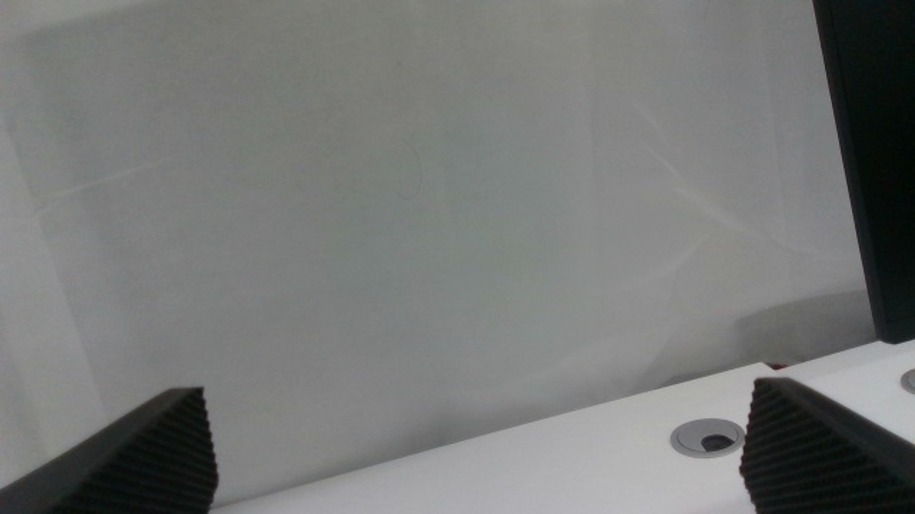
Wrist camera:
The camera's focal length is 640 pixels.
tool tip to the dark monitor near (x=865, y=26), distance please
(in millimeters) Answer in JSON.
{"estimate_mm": 412}
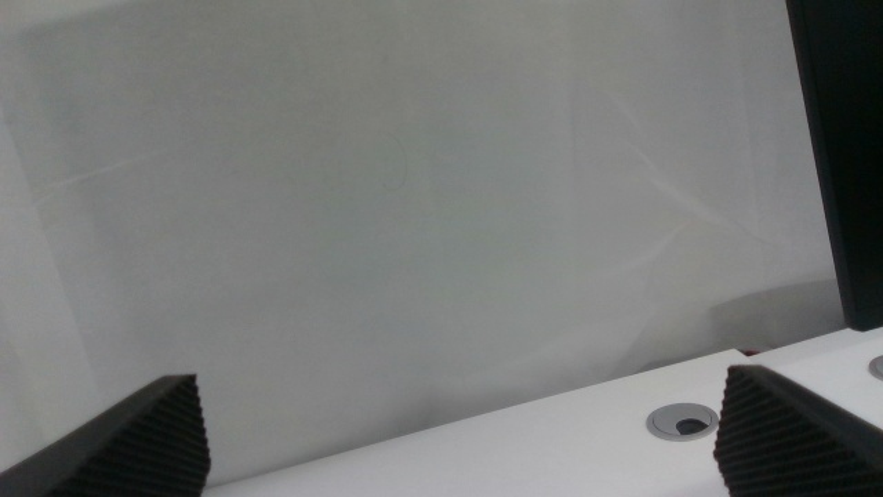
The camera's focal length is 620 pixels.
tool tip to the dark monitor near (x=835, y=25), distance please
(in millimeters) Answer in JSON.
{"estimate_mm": 412}
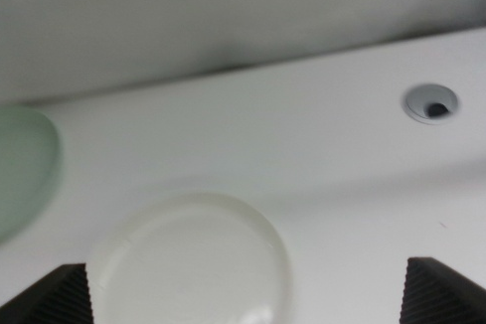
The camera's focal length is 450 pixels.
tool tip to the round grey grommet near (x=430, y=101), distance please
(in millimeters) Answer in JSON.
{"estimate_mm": 436}
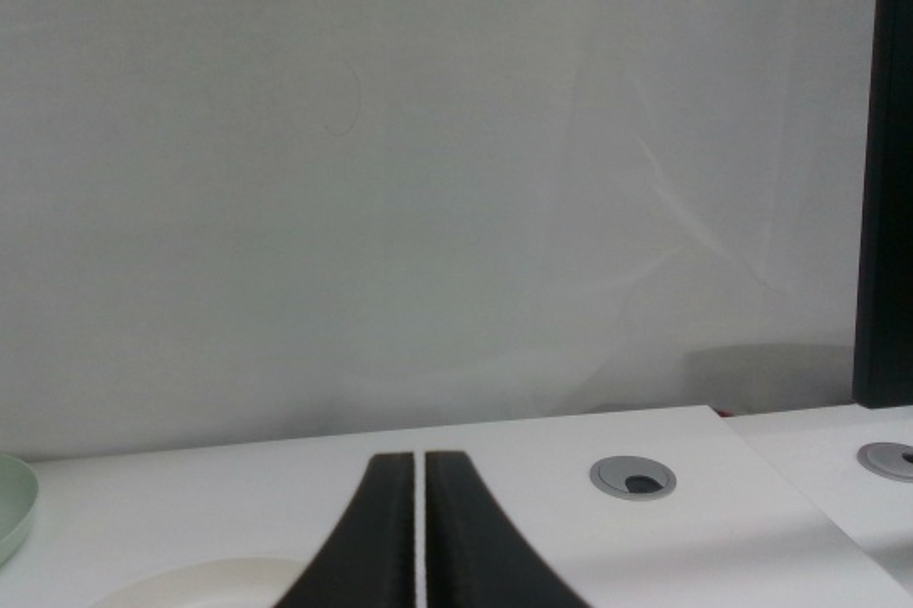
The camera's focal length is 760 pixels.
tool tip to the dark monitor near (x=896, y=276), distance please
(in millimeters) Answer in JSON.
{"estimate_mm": 400}
